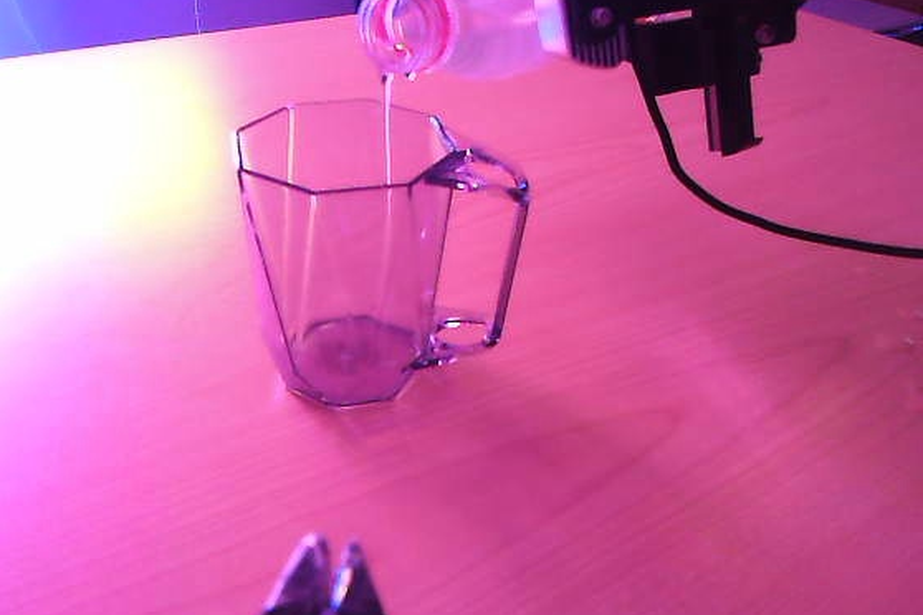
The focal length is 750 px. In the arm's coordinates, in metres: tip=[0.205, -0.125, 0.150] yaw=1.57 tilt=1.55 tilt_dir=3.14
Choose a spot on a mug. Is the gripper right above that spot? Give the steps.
Mug: at (361, 268)
Spot straight below the gripper: below the picture
Offset right in the picture ≈ -0.009 m
Offset up in the picture ≈ 0.165 m
Picture right, in the arm's axes = (cos(yaw), sin(yaw)) = (cos(1.57), sin(1.57)) = (0.001, 1.000)
Picture up, in the arm's axes = (-sin(yaw), cos(yaw)) = (-1.000, 0.001)
Move = offset right * picture right + offset up * picture up = -0.009 * (0.001, 1.000) + 0.165 * (-1.000, 0.001) = (-0.165, -0.009) m
Target = tip + move = (0.205, -0.125) + (-0.165, -0.009) = (0.040, -0.134) m
Distance to move = sqrt((-0.165)^2 + (-0.009)^2) = 0.165 m
Lined up (within 0.02 m)? 0.165 >= 0.02, so no
